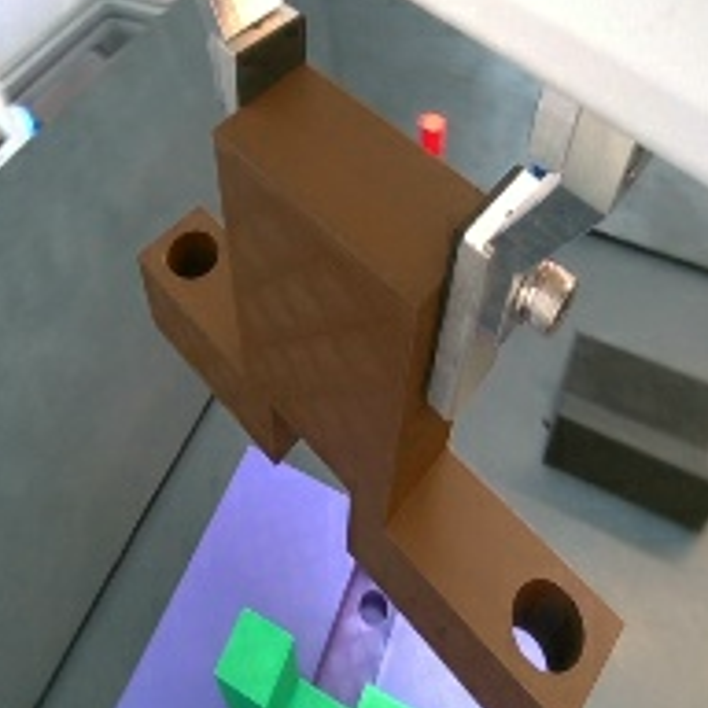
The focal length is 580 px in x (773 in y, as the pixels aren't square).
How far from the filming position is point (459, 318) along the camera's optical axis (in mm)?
126

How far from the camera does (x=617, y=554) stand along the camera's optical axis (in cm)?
43.4

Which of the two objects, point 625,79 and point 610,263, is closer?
point 625,79

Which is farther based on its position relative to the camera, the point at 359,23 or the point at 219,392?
the point at 359,23

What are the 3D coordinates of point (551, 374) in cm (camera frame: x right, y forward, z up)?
(17.4, 52.4, -1.4)

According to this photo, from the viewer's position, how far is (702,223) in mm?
585

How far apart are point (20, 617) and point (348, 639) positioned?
8.65 inches

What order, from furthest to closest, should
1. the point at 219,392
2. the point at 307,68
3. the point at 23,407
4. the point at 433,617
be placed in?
the point at 23,407 → the point at 219,392 → the point at 433,617 → the point at 307,68

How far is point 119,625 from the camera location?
0.399 meters

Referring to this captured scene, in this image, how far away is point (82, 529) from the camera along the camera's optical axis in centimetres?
40.3

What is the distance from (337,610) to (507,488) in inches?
6.89

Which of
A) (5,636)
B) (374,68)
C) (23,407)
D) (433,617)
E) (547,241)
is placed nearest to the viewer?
(547,241)

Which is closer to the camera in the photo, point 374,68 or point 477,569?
point 477,569

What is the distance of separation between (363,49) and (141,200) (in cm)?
32.5

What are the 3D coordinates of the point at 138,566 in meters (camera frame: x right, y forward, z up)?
(-0.164, 0.422, -0.121)

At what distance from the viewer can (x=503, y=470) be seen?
0.471 m

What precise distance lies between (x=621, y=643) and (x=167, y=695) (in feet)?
0.991

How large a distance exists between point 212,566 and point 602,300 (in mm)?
414

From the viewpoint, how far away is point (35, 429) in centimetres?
38.8

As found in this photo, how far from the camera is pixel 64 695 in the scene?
1.224ft

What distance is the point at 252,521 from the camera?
0.384 meters

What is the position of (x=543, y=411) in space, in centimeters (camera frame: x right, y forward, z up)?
(16.2, 50.3, -3.7)

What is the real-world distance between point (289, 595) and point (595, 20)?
33.0 cm
